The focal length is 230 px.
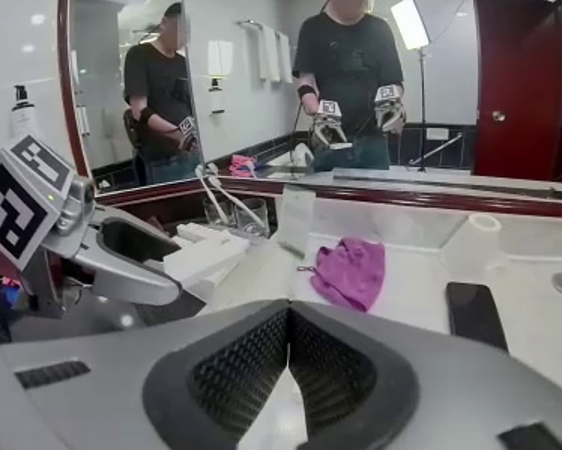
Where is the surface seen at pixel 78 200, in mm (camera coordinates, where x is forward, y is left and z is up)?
(168, 185, 14)

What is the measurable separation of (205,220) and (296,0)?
1.90 m

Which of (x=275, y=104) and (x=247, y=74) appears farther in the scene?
(x=275, y=104)

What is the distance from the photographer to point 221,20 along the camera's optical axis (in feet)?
2.87

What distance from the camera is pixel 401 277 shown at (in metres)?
0.40

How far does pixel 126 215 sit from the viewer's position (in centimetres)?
23.8

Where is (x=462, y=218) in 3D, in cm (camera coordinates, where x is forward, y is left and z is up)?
(38.1, -36.2, -0.1)

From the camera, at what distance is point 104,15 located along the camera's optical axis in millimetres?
1011

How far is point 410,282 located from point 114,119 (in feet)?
6.70

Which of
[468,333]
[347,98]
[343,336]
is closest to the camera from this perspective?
[343,336]

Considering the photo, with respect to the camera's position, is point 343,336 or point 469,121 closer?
point 343,336

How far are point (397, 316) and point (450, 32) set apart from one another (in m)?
2.25

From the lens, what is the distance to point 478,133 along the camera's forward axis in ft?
3.60

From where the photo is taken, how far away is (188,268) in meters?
0.23

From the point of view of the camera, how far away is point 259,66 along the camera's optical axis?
1215 mm

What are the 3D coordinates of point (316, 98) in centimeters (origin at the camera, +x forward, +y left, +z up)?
(93.9, -16.5, 58.7)

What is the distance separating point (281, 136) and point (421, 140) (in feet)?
4.98

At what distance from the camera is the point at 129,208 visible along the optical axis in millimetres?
634

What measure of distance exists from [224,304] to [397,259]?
1.150 ft

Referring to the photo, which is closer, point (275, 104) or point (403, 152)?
point (275, 104)

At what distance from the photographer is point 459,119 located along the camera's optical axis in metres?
1.61

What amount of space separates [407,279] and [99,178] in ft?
6.32

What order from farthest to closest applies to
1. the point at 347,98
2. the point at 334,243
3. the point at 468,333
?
1. the point at 347,98
2. the point at 334,243
3. the point at 468,333
